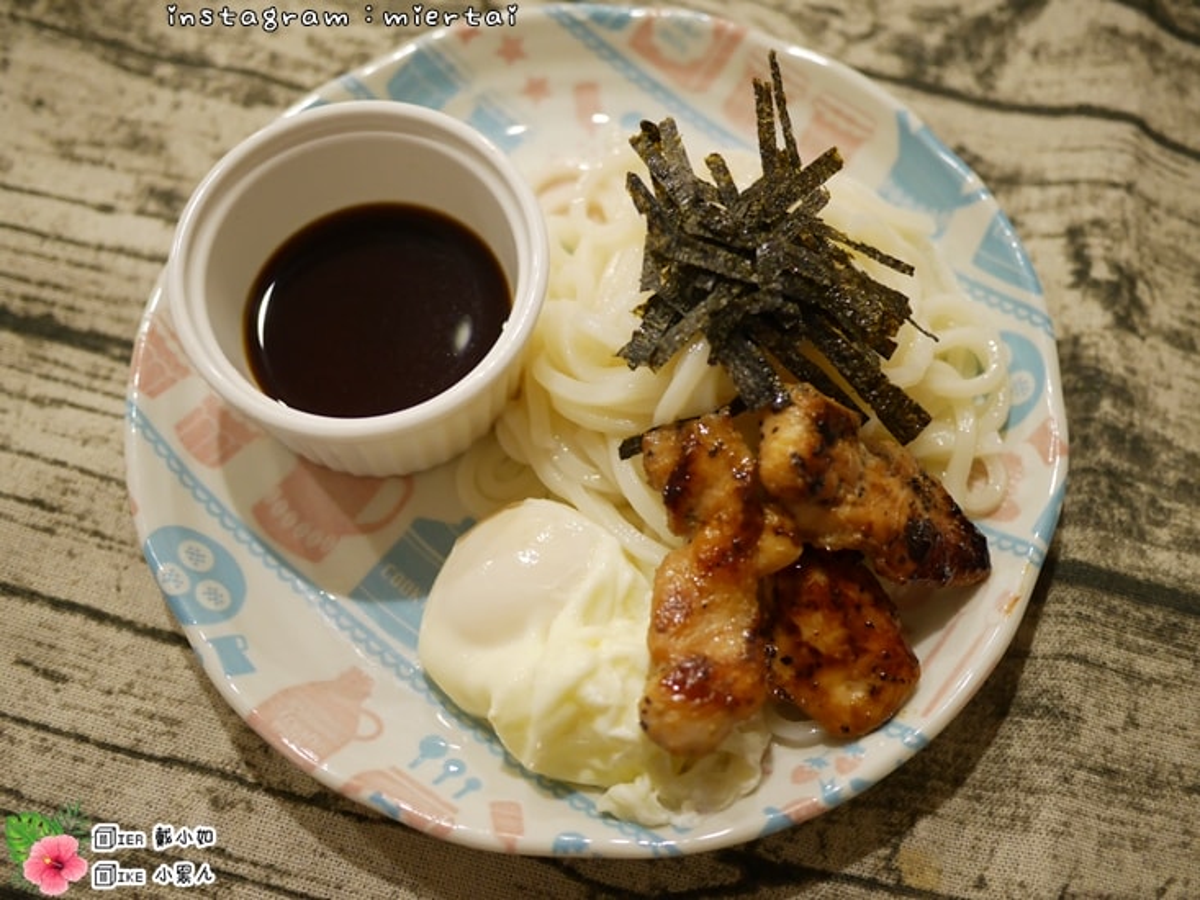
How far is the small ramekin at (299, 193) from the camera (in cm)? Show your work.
Opposite edges: (164, 288), (546, 288)
True size ≈ 9.2 cm
Size in the image = 546 - 164 = 382 px
Focal length ≈ 1390 px
Depth = focal length × true size / size in the image = 1390 × 9.2 / 382 = 33.5 cm
